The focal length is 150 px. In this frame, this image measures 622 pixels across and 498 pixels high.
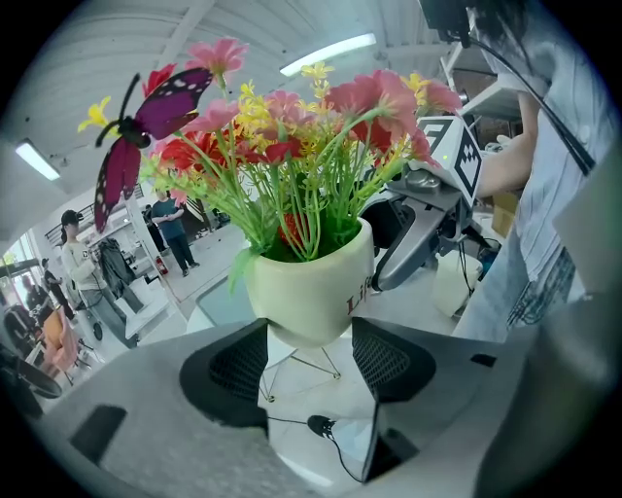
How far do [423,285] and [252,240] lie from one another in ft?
4.830

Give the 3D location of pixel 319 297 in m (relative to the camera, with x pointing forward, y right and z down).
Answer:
(0.078, 0.004, 0.027)

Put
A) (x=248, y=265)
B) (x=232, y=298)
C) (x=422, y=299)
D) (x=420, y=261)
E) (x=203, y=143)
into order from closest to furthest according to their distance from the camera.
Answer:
(x=203, y=143) → (x=248, y=265) → (x=420, y=261) → (x=232, y=298) → (x=422, y=299)

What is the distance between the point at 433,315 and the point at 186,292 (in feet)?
9.709

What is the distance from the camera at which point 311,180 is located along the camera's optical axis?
2.75 inches

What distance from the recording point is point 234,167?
0.060m

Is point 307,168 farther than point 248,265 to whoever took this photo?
No

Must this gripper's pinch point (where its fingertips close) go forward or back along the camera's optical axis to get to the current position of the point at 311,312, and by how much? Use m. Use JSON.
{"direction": "back", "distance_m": 0.029}

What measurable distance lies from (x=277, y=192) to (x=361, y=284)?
7.4cm

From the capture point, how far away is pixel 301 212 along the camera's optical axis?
0.254 feet

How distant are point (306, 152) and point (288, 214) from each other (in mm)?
35

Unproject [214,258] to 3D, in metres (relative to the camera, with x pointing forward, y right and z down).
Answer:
(2.791, -2.080, 0.233)

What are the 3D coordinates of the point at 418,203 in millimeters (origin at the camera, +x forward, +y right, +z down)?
(120, 102, -42)

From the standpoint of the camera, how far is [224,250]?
10.084ft

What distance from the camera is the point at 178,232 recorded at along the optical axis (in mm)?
2231

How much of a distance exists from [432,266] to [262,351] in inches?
68.36

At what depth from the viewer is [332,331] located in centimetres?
9.0

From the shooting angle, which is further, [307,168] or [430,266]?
[430,266]

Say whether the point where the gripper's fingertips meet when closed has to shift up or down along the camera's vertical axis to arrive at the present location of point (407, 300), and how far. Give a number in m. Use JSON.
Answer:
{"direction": "down", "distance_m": 0.373}

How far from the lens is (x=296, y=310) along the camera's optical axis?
0.081 metres

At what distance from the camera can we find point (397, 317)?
3.045ft

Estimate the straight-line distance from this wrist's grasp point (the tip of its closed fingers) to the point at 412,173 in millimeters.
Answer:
166

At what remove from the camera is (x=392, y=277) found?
10.6 centimetres

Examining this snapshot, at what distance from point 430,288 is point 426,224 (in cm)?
137.0

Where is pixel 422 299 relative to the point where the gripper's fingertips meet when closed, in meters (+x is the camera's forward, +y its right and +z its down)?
(0.874, 0.880, 0.364)

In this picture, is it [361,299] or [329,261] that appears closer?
[329,261]

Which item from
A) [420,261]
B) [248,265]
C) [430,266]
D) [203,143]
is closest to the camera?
[203,143]
